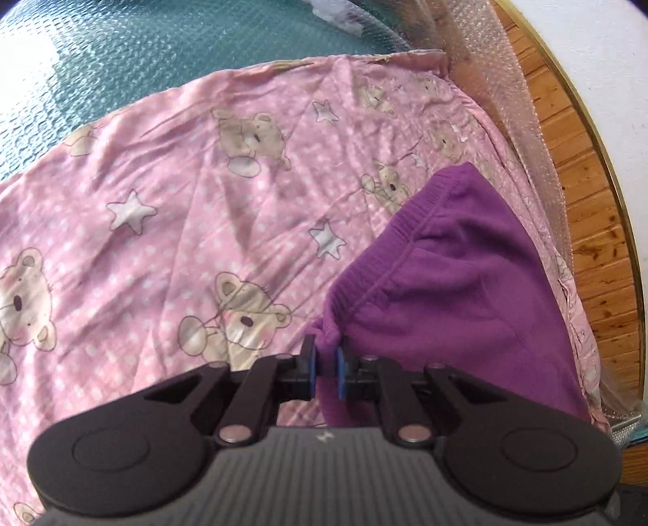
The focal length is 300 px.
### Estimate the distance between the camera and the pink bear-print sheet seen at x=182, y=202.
151 millimetres.

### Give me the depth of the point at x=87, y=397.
98 millimetres.

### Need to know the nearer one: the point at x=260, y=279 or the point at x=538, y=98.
The point at x=260, y=279.

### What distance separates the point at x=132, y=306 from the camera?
124 millimetres.

